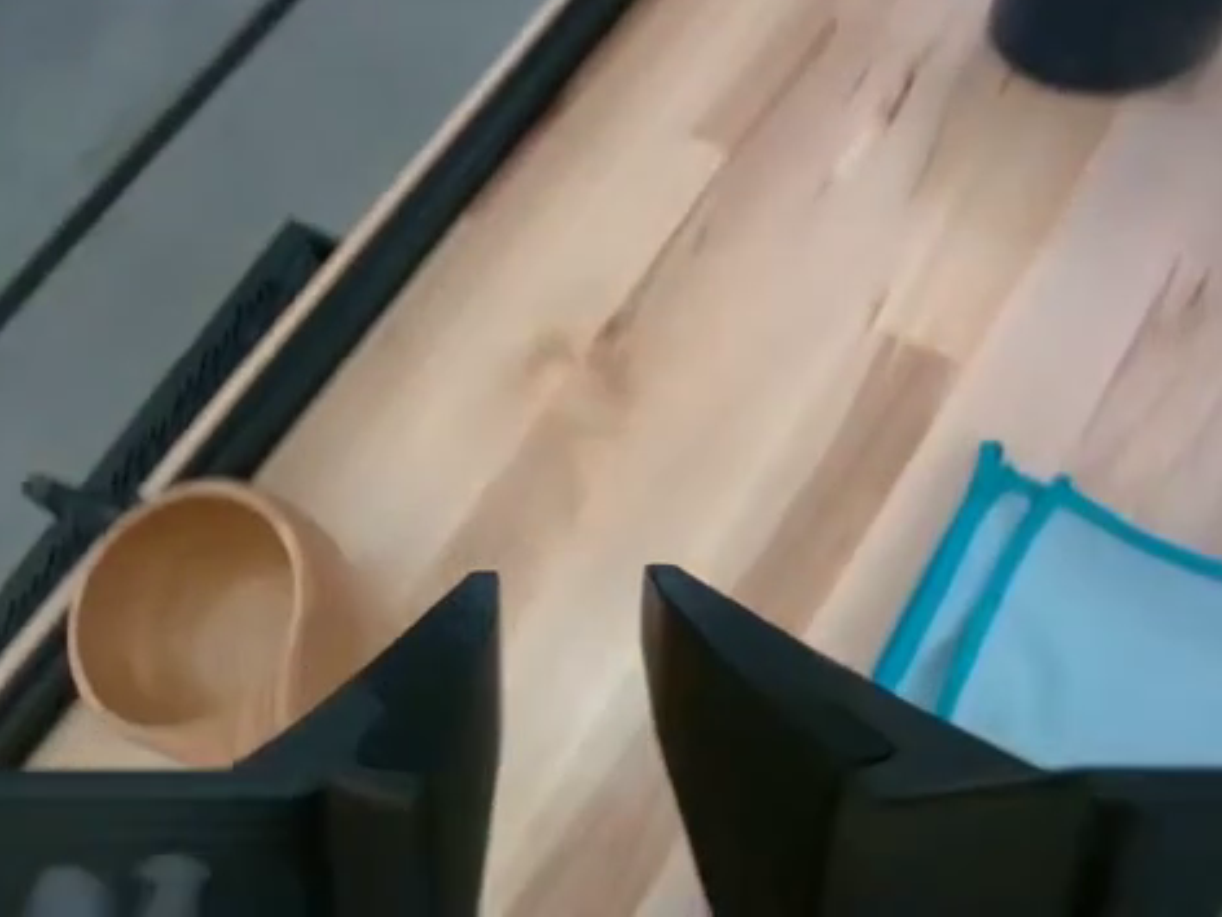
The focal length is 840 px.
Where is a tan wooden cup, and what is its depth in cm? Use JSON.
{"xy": [213, 620], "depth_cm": 34.0}
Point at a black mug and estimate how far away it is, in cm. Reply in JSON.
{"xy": [1093, 37], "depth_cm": 33.2}
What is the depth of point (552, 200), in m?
0.397
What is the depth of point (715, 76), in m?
0.405
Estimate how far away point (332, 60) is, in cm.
178.1
